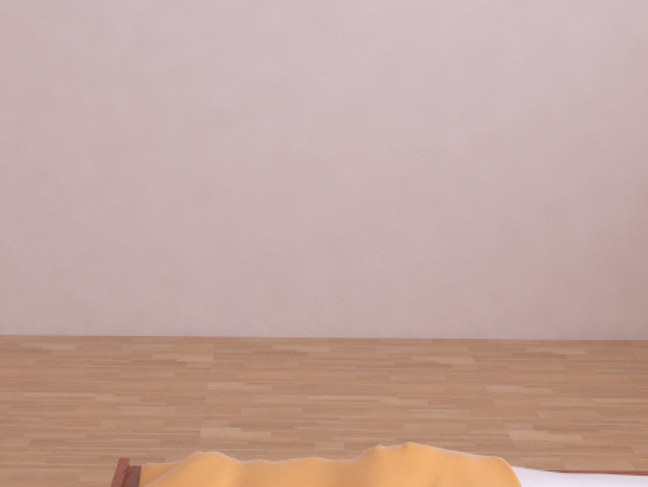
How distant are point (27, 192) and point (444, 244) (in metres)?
1.35

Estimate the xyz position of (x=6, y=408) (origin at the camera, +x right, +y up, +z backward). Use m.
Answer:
(-0.88, -0.46, -3.41)

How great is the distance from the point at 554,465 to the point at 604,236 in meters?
1.16

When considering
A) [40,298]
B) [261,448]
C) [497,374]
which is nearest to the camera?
[261,448]

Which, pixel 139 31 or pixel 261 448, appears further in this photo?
pixel 139 31

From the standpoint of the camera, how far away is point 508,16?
391cm

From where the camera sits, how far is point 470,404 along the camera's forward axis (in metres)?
3.53

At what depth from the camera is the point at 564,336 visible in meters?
4.15

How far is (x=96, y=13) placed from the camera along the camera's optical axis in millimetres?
3862

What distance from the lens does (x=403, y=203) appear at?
403 centimetres

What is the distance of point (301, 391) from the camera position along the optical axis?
360 cm

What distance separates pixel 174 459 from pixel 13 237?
4.09ft

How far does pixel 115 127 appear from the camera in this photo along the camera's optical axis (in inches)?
155

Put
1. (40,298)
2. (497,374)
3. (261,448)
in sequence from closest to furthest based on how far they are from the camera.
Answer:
1. (261,448)
2. (497,374)
3. (40,298)

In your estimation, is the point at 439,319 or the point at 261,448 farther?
the point at 439,319

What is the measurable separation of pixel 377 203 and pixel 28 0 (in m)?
1.26

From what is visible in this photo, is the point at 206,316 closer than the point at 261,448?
No

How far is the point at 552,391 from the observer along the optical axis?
365 centimetres

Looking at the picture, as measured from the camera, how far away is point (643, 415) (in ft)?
11.4

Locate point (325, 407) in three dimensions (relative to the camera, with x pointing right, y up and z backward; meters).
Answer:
(0.00, -0.46, -3.48)

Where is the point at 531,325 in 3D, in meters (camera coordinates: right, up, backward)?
(0.68, -0.27, -4.14)

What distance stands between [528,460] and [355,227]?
1.15m

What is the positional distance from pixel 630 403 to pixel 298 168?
4.07 feet
